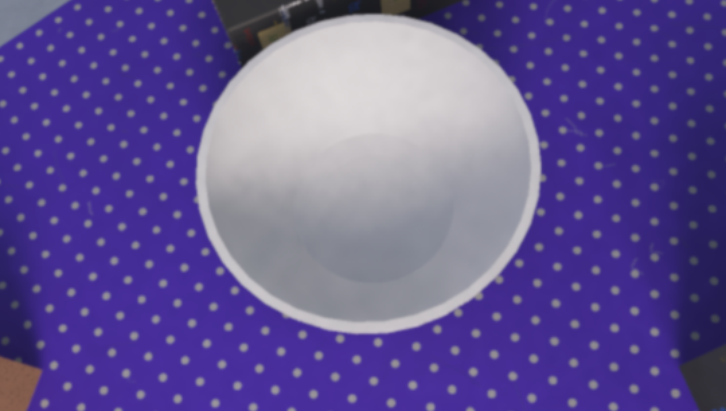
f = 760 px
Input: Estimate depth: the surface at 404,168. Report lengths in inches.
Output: 11.7 inches
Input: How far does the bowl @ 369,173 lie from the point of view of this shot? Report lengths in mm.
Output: 299 millimeters
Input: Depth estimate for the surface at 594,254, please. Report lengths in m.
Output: 0.285 meters
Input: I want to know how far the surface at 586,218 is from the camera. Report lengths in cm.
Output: 29.0 centimeters
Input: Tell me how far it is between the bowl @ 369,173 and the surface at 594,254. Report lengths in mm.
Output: 91 millimeters
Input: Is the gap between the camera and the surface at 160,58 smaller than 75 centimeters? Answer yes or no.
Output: Yes
